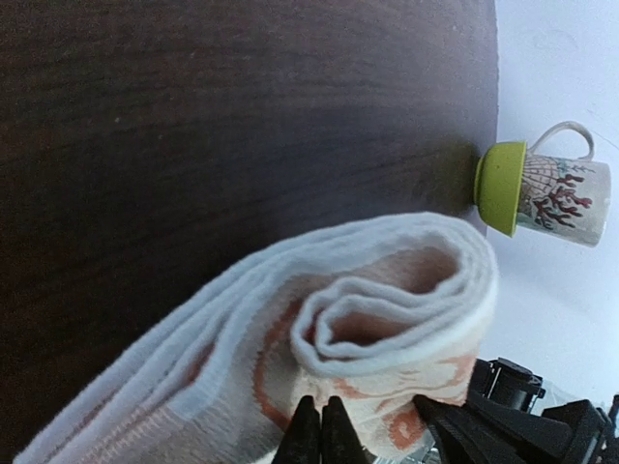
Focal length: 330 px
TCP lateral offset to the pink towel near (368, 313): 1 cm to the right
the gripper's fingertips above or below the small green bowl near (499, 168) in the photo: below
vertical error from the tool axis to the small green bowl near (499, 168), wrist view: 4 cm up
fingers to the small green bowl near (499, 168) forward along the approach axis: 23 cm
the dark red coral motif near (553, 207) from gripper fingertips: 30 cm
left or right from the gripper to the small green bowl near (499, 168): right
